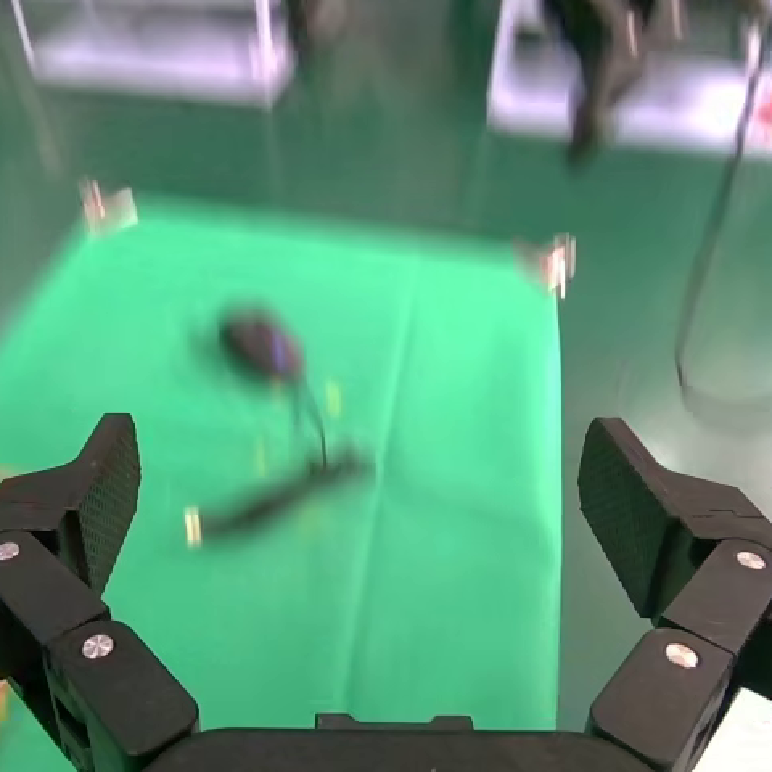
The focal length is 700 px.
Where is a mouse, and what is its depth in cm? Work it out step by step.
Pixel: (256, 338)
Edge pixels: (242, 365), (282, 326)
Size in pixels = √((282 − 242)² + (365 − 326)²) = 56 px
Physical size ≈ 5.6 cm
Distance = focal length × physical size / size in pixels = 700 × 5.6 / 56 = 70.0 cm
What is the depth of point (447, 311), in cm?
71.3
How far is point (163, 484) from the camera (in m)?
0.585
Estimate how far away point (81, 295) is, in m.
0.722
